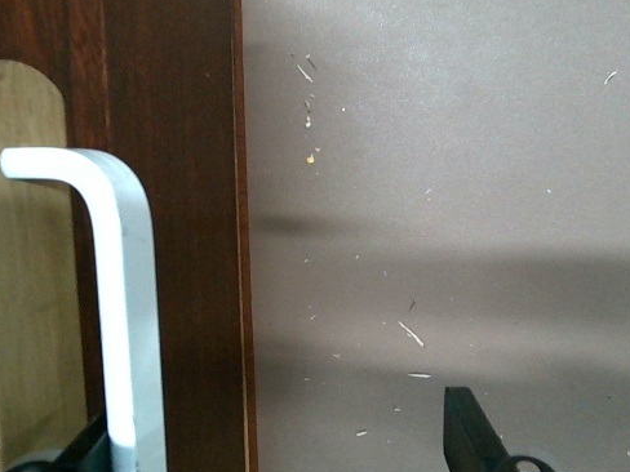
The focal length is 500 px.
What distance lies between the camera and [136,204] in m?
0.122

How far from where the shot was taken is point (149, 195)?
18.6 cm

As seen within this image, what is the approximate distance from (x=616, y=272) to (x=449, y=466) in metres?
0.134

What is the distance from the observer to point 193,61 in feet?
0.697

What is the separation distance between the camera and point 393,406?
0.872 ft

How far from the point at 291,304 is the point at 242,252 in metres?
0.040

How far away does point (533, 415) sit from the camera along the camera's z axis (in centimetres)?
24.4

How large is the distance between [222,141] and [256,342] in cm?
11.5

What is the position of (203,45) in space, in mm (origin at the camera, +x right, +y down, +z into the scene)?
(-50, -85, 221)

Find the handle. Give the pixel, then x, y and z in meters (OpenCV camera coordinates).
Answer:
(125, 326), at (-0.044, 0.021, 0.118)

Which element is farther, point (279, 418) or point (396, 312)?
point (279, 418)

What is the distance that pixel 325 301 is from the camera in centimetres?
26.8

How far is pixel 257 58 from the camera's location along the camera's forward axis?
25.8cm

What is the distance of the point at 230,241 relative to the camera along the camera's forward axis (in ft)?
0.833

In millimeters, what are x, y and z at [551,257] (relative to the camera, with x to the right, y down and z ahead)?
(111, 10, 230)

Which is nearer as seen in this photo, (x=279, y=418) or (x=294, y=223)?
(x=294, y=223)

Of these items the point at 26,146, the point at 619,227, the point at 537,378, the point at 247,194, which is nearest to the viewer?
the point at 26,146
